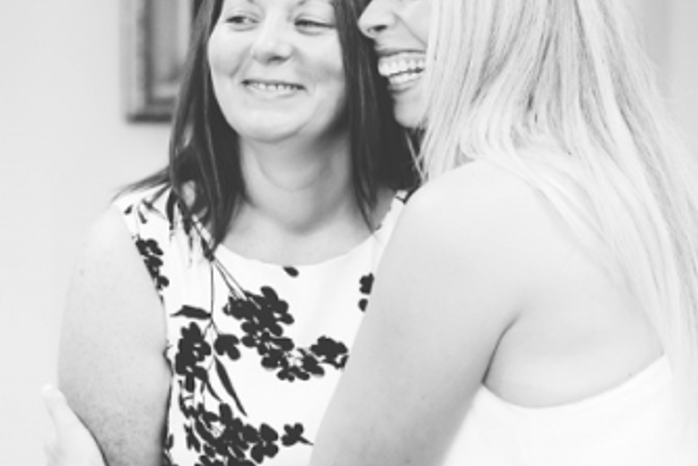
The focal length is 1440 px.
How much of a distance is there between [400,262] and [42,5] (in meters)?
2.83

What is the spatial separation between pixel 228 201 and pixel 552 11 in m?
0.48

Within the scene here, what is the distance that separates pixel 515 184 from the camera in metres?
1.20

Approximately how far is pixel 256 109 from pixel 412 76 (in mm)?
167

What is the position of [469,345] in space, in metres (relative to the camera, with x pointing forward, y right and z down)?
(1.21, 0.10, 0.09)

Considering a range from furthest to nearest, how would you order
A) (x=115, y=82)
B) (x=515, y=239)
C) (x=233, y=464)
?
(x=115, y=82), (x=233, y=464), (x=515, y=239)

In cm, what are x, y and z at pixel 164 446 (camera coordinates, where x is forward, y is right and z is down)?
(153, -19, 22)

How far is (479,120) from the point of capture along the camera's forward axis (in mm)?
1240

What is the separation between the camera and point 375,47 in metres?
1.47

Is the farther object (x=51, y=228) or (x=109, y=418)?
(x=51, y=228)

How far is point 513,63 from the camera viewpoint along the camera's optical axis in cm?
125

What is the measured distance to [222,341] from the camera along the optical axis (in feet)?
4.95

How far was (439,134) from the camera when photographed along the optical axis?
1.28 meters

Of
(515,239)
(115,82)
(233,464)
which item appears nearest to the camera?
(515,239)

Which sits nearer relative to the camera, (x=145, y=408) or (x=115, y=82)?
(x=145, y=408)

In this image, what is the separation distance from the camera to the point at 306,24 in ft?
4.86

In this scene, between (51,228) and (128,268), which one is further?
(51,228)

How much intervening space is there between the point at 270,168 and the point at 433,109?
1.06 ft

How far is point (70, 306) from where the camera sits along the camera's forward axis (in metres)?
1.55

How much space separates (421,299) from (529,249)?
0.10 m

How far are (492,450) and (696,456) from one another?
0.19 meters

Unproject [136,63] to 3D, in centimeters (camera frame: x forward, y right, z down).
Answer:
(377, -56, -44)

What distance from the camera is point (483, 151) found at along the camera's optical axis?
4.01 feet
